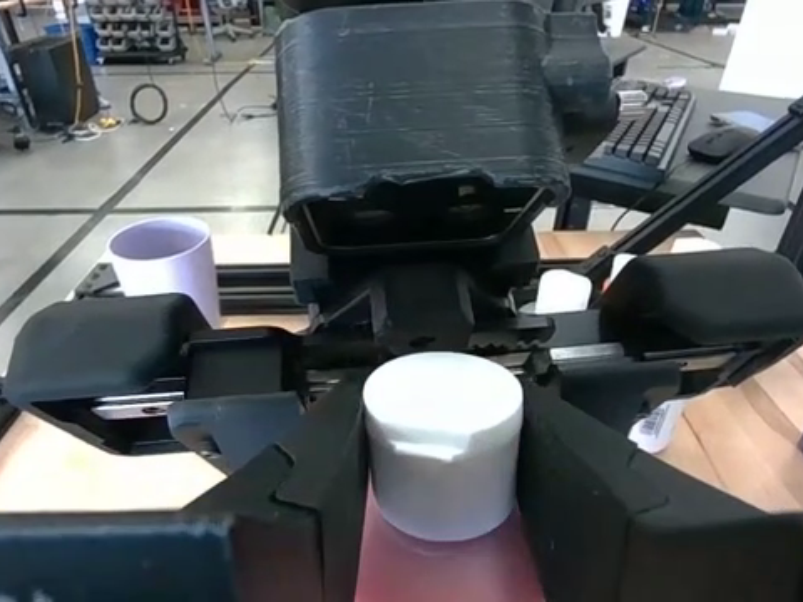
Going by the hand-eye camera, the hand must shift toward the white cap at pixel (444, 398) up.
